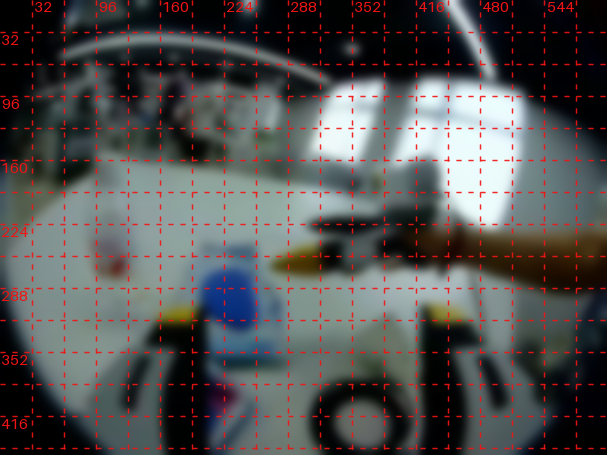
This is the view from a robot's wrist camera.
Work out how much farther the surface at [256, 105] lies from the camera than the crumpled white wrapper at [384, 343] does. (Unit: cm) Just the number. 443.8
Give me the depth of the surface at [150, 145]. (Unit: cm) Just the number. 153.6
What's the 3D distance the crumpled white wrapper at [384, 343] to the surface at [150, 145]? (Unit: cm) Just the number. 246.8
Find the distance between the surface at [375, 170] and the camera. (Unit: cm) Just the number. 290.0
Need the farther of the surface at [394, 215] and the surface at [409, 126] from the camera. surface at [409, 126]
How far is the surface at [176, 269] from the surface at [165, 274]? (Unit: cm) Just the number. 2.2
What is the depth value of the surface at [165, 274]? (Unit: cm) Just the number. 22.6
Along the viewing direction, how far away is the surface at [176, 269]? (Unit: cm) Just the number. 24.5
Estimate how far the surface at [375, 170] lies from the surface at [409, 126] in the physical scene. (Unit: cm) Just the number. 86.7
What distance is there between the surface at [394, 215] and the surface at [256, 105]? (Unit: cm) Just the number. 562.9
